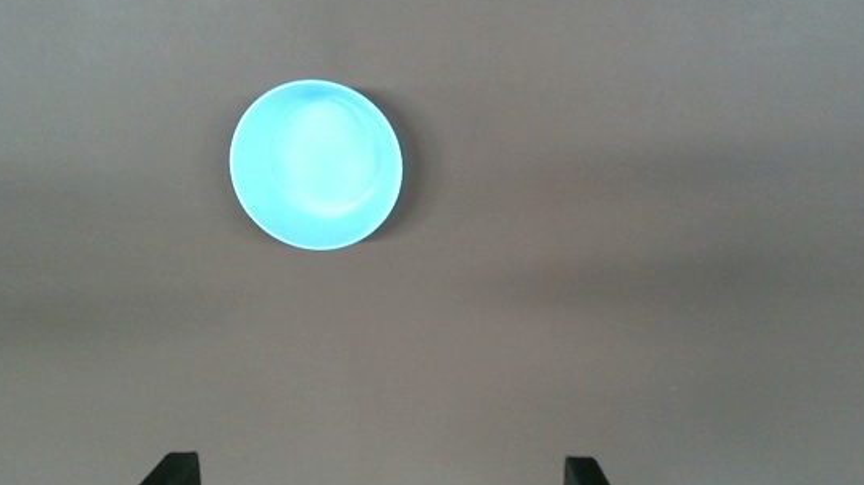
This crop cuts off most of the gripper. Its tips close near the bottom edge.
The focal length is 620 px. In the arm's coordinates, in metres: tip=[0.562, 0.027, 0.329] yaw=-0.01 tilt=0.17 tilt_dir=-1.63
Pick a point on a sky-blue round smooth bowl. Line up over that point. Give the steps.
Sky-blue round smooth bowl: pixel (317, 163)
Where the gripper would land: (414, 203)
Offset right in the picture ≈ -0.072 m
Offset up in the picture ≈ 0.033 m
Picture right, in the arm's axes = (cos(yaw), sin(yaw)) = (cos(-0.01), sin(-0.01)) = (1.000, -0.010)
Picture up, in the arm's axes = (-sin(yaw), cos(yaw)) = (0.010, 1.000)
Move = offset right * picture right + offset up * picture up = -0.072 * (1.000, -0.010) + 0.033 * (0.010, 1.000) = (-0.072, 0.034) m
New position = tip + move = (0.562, 0.027) + (-0.072, 0.034) = (0.490, 0.061) m
Distance to move = sqrt((-0.072)^2 + 0.034^2) = 0.080 m
Lined up already (within 0.02 m)? 0.080 >= 0.02, so no
